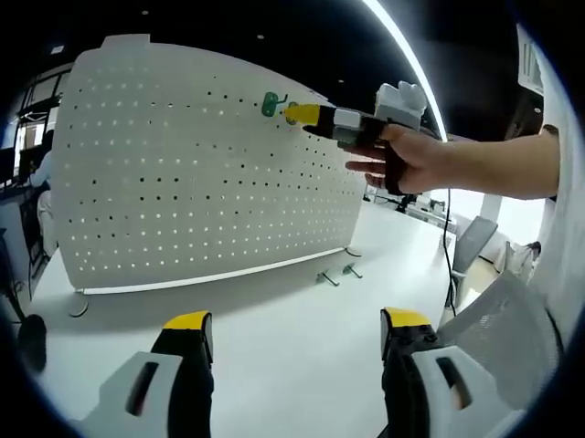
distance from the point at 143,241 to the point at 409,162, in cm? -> 37.9
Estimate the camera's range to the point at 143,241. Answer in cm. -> 21.9
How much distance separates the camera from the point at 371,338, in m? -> 0.250
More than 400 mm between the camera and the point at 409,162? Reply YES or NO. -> NO.
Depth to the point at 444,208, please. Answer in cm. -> 326.8
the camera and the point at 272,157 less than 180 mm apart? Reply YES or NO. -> NO.
